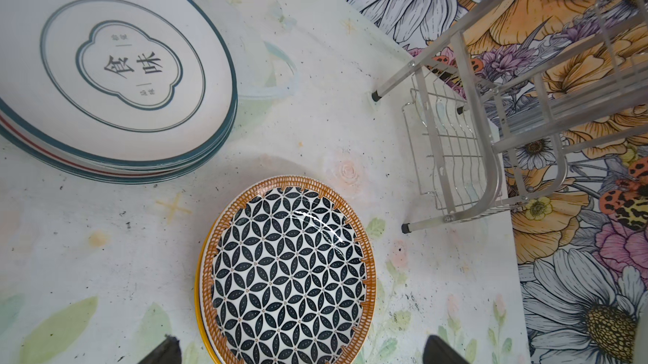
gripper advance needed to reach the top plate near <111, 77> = 173 millimeters
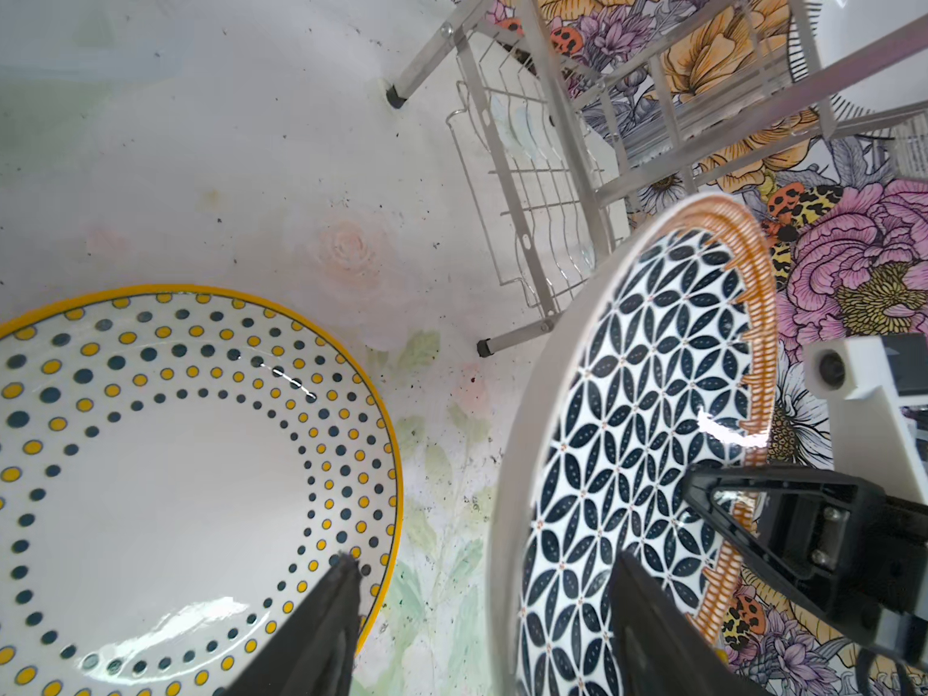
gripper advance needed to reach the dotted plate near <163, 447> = 100 millimeters
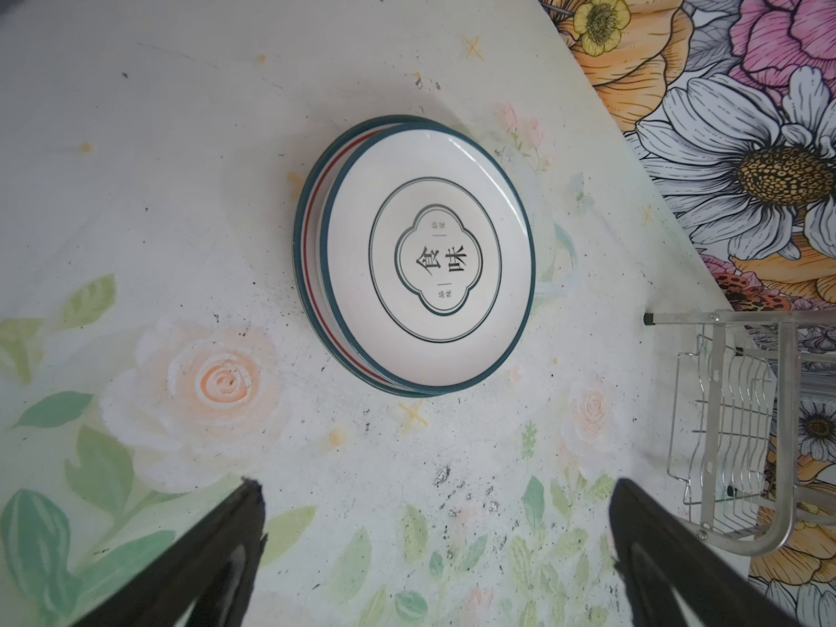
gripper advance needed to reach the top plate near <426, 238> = 193 millimeters
